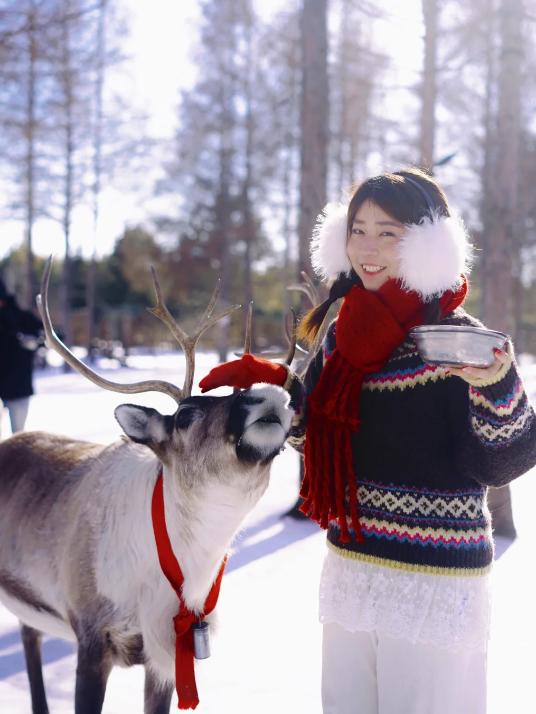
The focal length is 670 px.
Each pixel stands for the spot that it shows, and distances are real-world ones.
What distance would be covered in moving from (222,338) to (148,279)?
36.8 feet

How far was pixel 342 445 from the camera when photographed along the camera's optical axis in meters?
1.74

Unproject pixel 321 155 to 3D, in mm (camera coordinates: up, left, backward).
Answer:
(1607, -426, -5320)

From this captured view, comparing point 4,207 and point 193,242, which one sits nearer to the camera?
point 4,207

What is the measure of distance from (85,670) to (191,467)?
687 mm

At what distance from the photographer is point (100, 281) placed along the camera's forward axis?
105ft

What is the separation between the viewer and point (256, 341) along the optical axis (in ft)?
77.6

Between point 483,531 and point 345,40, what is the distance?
11480mm

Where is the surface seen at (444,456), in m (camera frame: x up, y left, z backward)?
(-0.24, -0.43, -1.64)

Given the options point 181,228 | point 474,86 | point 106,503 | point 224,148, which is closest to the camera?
point 106,503

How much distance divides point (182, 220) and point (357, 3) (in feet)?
48.9

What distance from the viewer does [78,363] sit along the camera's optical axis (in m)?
2.30

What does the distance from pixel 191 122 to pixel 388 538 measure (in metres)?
16.6

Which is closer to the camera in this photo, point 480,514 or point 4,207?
point 480,514

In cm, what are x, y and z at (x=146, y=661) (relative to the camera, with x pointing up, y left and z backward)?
(-91, 36, -201)

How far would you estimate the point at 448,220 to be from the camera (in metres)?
1.76

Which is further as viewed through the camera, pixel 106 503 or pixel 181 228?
pixel 181 228

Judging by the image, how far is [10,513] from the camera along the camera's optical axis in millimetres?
2490

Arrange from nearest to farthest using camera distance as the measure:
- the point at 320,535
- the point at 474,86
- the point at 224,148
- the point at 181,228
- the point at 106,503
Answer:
the point at 106,503 < the point at 320,535 < the point at 474,86 < the point at 224,148 < the point at 181,228

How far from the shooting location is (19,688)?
2.74 m

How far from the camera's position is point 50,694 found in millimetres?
2696

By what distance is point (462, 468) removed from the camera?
1.62 metres

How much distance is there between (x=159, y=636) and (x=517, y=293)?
66.3ft
